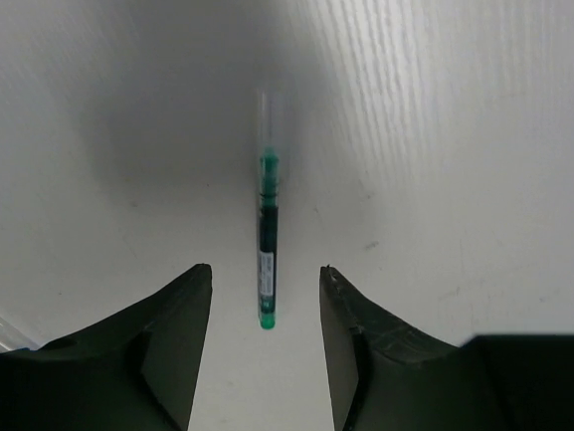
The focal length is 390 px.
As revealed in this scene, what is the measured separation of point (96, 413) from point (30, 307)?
216 mm

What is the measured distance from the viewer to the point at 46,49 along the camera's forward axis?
0.16 metres

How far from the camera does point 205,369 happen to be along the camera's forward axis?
27.1 cm

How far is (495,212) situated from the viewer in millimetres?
213

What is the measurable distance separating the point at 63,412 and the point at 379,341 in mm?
54

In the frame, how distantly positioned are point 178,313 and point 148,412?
0.088 ft

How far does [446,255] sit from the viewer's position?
22.7 cm

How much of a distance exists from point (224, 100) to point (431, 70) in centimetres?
9.1

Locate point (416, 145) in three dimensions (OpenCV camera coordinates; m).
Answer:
(0.062, -0.033, 0.190)

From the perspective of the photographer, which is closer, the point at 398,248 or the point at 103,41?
the point at 103,41

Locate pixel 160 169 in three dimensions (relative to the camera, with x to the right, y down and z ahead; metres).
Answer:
(-0.062, -0.022, 0.190)

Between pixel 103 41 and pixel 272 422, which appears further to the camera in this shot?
pixel 272 422

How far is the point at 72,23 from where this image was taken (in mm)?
155

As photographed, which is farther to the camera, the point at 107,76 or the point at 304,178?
the point at 304,178

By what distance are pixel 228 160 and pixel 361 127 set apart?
0.213 feet

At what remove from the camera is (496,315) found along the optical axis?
0.838 ft

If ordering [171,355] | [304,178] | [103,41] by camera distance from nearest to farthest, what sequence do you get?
[171,355]
[103,41]
[304,178]

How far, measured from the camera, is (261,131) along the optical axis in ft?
0.60

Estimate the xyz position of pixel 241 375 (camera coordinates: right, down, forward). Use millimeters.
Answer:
(-33, 115, 276)

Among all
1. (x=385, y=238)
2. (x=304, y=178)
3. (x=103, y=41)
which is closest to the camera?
(x=103, y=41)

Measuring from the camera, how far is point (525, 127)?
189mm

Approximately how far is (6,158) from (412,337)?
198 millimetres

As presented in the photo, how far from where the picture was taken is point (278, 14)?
0.518 ft
